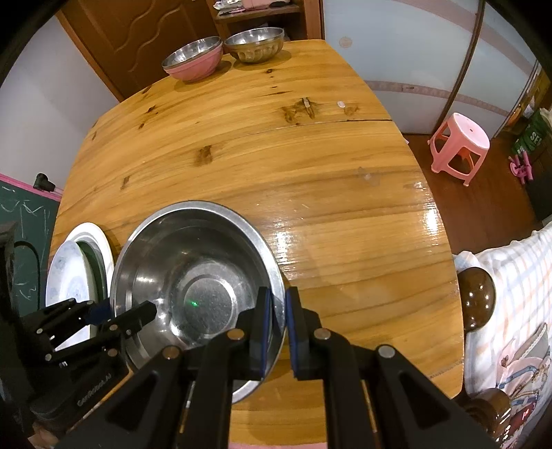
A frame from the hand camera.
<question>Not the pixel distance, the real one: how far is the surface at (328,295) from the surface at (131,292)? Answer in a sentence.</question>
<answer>The segment joining the surface at (328,295) and the surface at (131,292) has a length of 16.8 cm.</answer>
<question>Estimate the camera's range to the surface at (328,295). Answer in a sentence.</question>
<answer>Relative to the camera, the surface at (328,295) sits at a depth of 15.9 cm.</answer>
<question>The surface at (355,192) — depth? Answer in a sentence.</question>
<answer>The camera depth at the surface at (355,192) is 18.2 cm.</answer>
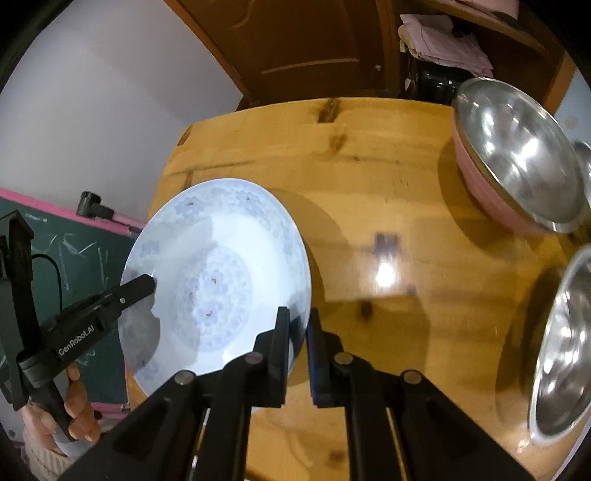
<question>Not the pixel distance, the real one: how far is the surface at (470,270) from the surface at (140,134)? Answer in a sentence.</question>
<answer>The segment joining the surface at (470,270) and the surface at (140,134) has a length of 98.3 cm.</answer>
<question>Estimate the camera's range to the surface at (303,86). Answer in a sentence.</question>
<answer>Relative to the camera, the surface at (303,86) sits at a depth of 100.9 cm.</answer>
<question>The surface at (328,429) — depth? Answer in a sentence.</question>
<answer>The camera depth at the surface at (328,429) is 13.7 cm.</answer>
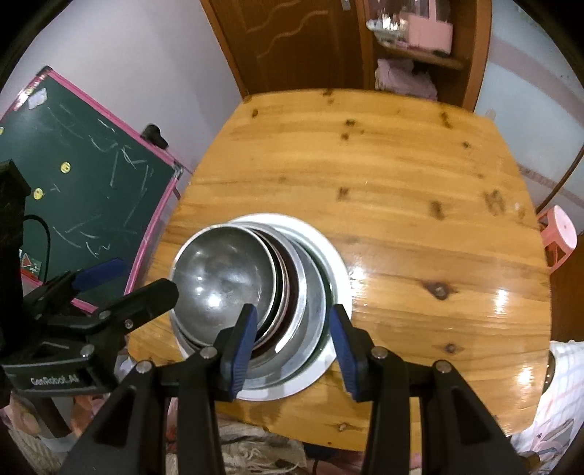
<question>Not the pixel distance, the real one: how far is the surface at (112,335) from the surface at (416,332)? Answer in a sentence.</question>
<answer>The segment joining the surface at (112,335) and the surface at (416,332) has a length of 25.9 cm.</answer>
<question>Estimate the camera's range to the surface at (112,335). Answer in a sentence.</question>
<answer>Relative to the camera, the surface at (112,335) sits at a depth of 6.7 cm.</answer>
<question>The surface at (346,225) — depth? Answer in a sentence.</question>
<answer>The camera depth at the surface at (346,225) is 27.5 cm.</answer>
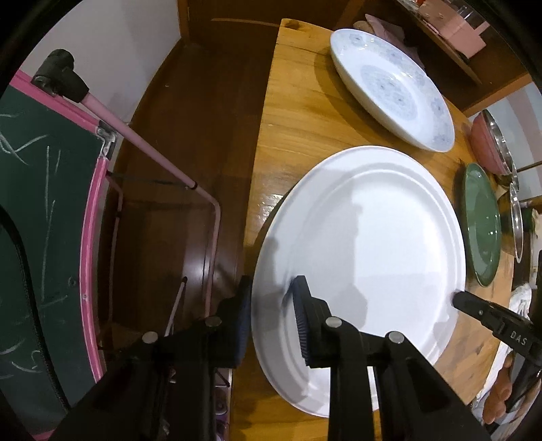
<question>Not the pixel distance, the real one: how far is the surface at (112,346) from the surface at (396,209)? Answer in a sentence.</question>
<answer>The segment joining the surface at (112,346) and the surface at (396,209) has a length of 106.2 cm.</answer>
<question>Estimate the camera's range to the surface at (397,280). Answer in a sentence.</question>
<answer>Relative to the camera, the surface at (397,280) sits at a depth of 14.5 cm.</answer>
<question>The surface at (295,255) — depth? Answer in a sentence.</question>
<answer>The camera depth at the surface at (295,255) is 12.5 cm.</answer>
